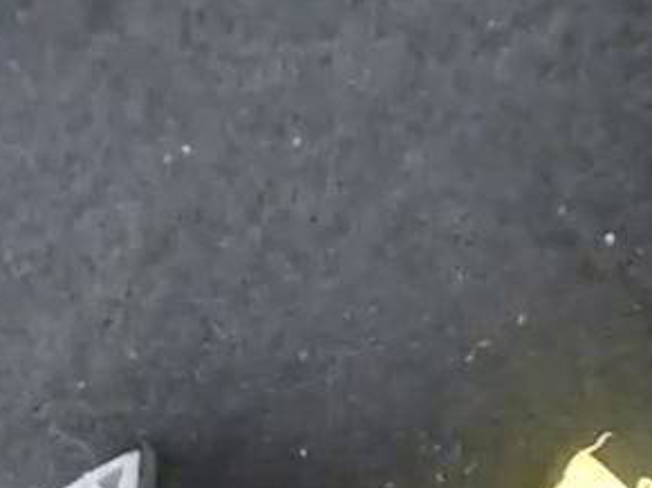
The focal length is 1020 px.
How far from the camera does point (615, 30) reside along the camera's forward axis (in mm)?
131

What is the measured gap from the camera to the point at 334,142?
0.432 ft

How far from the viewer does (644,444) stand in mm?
139

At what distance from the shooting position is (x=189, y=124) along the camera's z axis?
0.429ft

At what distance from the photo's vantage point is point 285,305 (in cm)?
13.5

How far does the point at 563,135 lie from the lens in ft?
0.435

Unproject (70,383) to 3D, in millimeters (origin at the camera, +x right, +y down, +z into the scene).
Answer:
(-35, 19, 136)

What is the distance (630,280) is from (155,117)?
6.5cm

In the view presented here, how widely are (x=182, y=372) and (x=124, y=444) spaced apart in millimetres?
13

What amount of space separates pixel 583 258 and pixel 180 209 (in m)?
0.053

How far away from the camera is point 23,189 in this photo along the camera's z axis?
0.431 ft

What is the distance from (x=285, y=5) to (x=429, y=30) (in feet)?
0.059

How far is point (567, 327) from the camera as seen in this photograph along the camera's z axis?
0.136 metres

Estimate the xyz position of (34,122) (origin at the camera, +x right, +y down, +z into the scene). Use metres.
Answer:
(-0.037, -0.016, 0.130)

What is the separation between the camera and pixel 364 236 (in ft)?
0.439

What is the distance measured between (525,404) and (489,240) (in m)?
0.023

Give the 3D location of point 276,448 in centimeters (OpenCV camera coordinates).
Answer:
(-0.7, 2.8, 13.8)

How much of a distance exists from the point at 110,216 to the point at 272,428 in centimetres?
3.6
